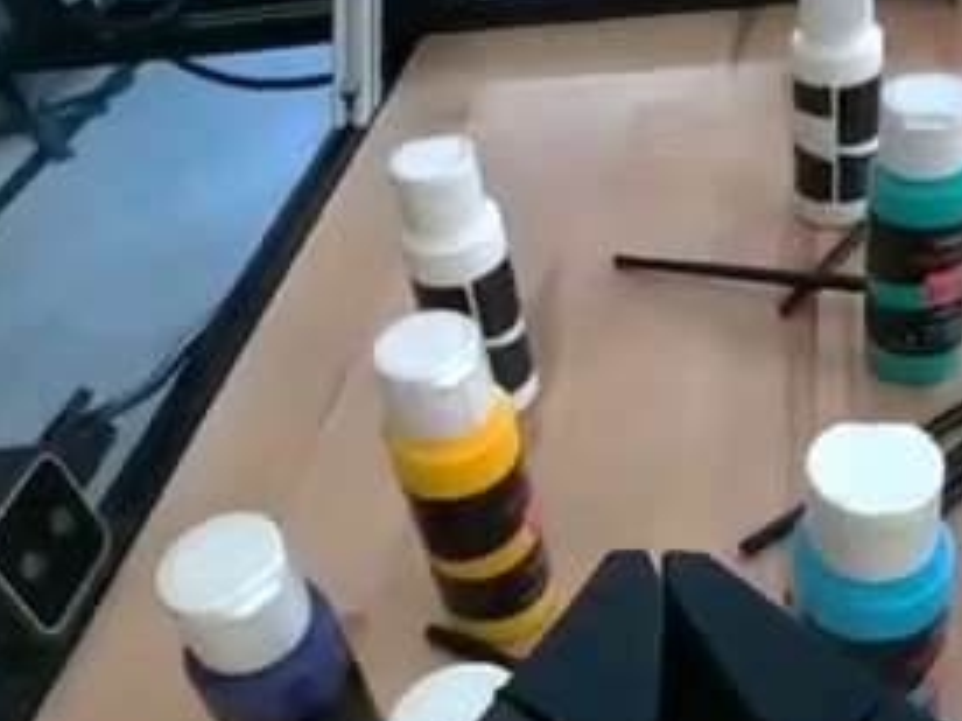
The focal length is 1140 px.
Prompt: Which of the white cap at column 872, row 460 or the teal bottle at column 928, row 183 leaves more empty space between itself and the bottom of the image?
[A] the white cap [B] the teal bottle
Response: [B]

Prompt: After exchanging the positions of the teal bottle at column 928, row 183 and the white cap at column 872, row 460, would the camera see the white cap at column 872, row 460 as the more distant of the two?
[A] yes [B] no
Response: [A]

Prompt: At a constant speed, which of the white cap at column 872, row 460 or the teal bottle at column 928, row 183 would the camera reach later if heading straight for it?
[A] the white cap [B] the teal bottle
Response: [B]

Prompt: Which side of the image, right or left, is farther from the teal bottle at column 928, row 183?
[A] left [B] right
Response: [A]

